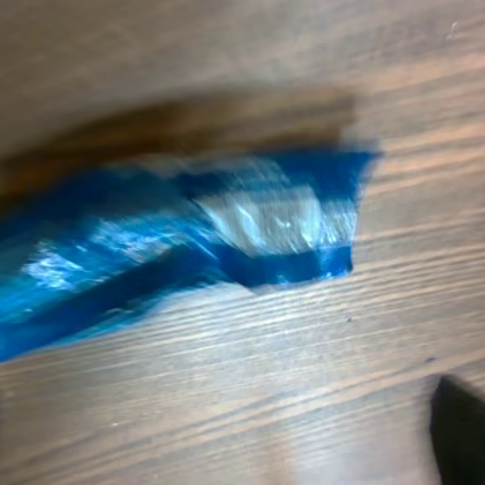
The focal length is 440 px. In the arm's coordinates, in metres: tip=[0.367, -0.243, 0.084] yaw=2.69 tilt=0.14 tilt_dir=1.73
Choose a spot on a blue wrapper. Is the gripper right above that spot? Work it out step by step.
Blue wrapper: at (148, 229)
Going straight down, the gripper lands at: (186, 260)
Error right in the image ~ -0.011 m
Error up in the image ~ 0.011 m
Image right, in the arm's axes = (cos(yaw), sin(yaw)) = (cos(2.69), sin(2.69)) = (-0.900, 0.436)
Image up, in the arm's axes = (-sin(yaw), cos(yaw)) = (-0.436, -0.900)
Move = error right * image right + error up * image up = -0.011 * (-0.900, 0.436) + 0.011 * (-0.436, -0.900) = (0.005, -0.015) m
Target = tip + move = (0.367, -0.243) + (0.005, -0.015) = (0.372, -0.258) m
Length of the move = sqrt(0.005**2 + (-0.015)**2) = 0.016 m
Lined up (within 0.02 m)? 0.016 < 0.02, so yes
